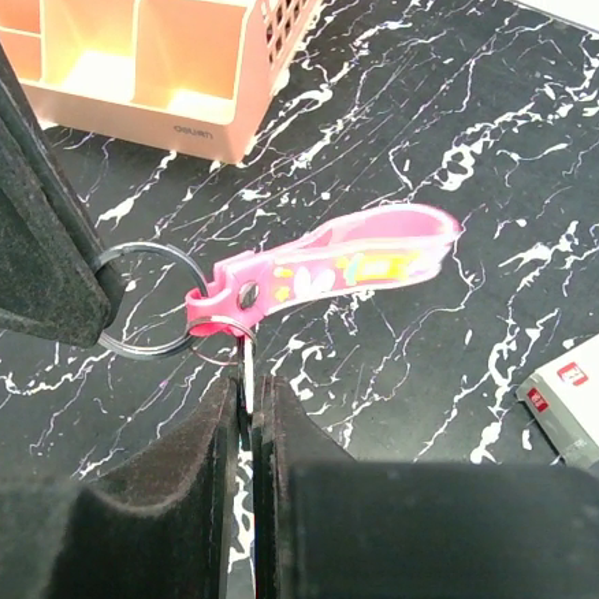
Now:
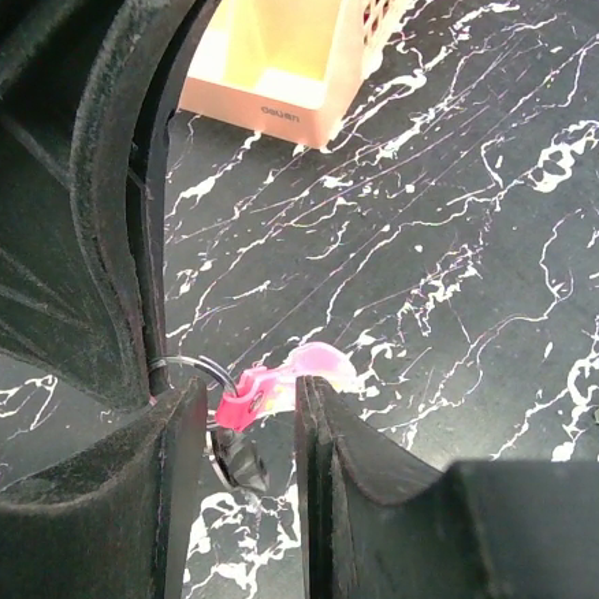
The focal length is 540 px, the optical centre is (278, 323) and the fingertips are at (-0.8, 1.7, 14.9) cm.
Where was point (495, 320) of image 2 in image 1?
[417, 314]
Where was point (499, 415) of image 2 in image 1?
[429, 403]
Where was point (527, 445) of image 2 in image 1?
[457, 429]
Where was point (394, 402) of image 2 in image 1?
[328, 402]
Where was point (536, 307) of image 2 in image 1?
[454, 297]
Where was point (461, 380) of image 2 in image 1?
[390, 374]
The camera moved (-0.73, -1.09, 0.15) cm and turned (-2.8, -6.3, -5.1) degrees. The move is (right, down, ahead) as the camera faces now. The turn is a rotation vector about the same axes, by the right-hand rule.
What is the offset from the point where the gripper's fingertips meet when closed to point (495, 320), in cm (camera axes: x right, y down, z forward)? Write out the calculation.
Same point in image 1: (417, 314)
Lens distortion: small
Corrected for the turn = (417, 314) rotated by (2.8, 6.3, 5.1) degrees = (484, 302)
Disparity in y = 302 - 320 = -18 px
Pixels from centre = 302 - 323 = -21 px
Depth = (focal length · move down - pixels from centre · move ahead) / disparity = (540 · (-1.09) - (-21) · 0.15) / (-18) = (-588.6 - (-3.15)) / (-18) = -585.45 / (-18) = 32.5 cm
Right of the camera = (x - centre x) · depth / focal length = (495 - 278) · 32.5 / 540 = 13.1 cm
Down from the camera = (y - centre y) · depth / focal length = (320 - 323) · 32.5 / 540 = -0.2 cm
Offset = (right, down, depth) - fingertips = (13.1, -0.2, 32.5) - (-0.8, 1.7, 14.9) = (13.9, -1.9, 17.6) cm
Would the fingertips close on that exact spot? no
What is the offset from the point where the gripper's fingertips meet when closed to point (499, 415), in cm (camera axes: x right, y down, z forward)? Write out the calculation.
Same point in image 1: (429, 403)
Lens distortion: small
Corrected for the turn = (429, 403) rotated by (2.8, 6.3, 5.1) degrees = (487, 395)
Disparity in y = 395 - 415 = -20 px
Pixels from centre = 395 - 323 = 72 px
Depth = (focal length · move down - pixels from centre · move ahead) / disparity = (540 · (-1.09) - 72 · 0.15) / (-20) = (-588.6 - 10.8) / (-20) = -599.4 / (-20) = 30.0 cm
Right of the camera = (x - centre x) · depth / focal length = (499 - 278) · 30.0 / 540 = 12.3 cm
Down from the camera = (y - centre y) · depth / focal length = (415 - 323) · 30.0 / 540 = 5.1 cm
Offset = (right, down, depth) - fingertips = (12.3, 5.1, 30.0) - (-0.8, 1.7, 14.9) = (13.1, 3.4, 15.1) cm
Would the fingertips close on that exact spot? no
